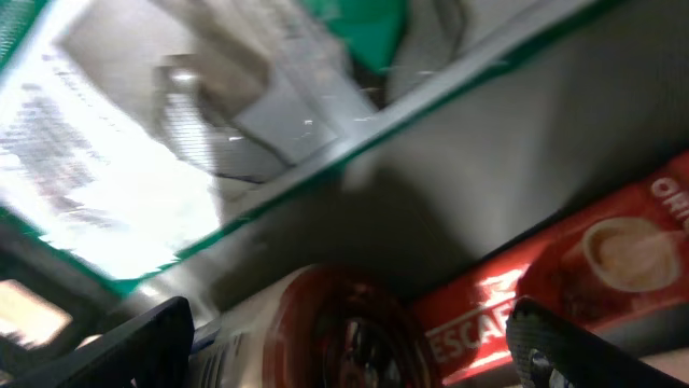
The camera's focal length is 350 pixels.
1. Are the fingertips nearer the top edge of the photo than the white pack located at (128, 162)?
no
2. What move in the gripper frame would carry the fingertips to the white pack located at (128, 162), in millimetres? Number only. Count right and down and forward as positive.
(-55, -40, 13)
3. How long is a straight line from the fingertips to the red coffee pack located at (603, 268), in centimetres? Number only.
7
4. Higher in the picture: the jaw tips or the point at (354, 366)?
the jaw tips
